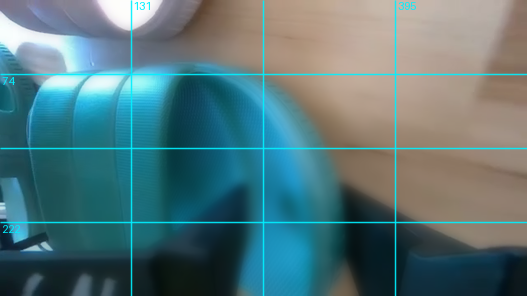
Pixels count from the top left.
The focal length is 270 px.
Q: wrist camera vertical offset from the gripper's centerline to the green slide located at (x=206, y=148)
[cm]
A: 1 cm up
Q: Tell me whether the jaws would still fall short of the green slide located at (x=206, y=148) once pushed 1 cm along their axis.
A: Yes
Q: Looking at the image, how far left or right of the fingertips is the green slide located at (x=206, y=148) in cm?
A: 4 cm left
